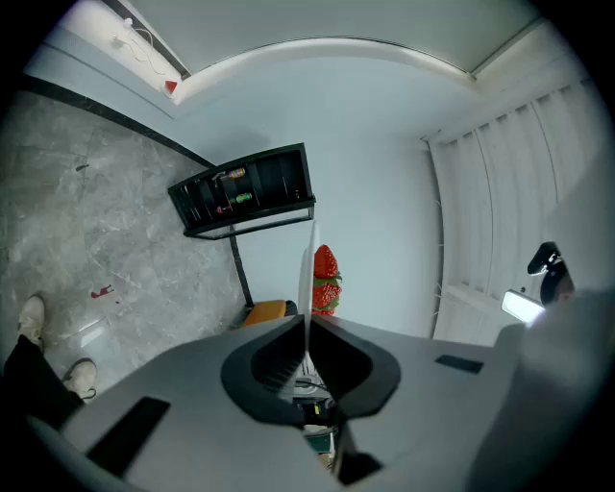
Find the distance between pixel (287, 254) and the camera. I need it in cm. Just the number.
163.9

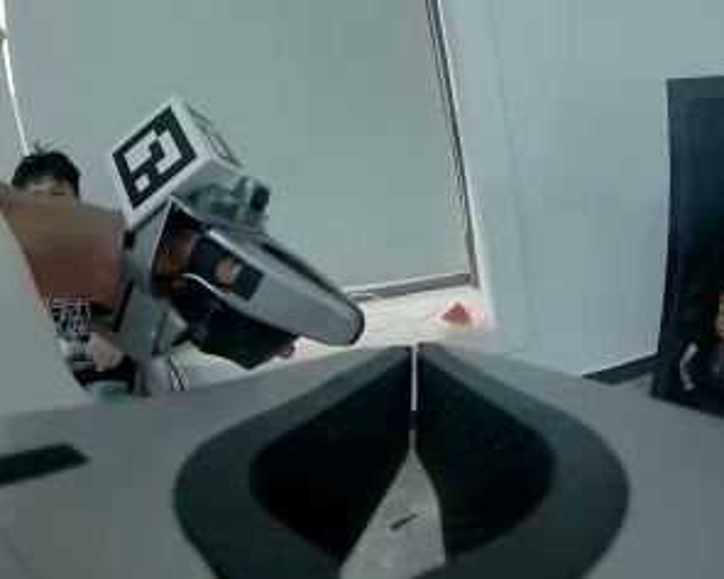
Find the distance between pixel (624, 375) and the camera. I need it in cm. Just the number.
117.3

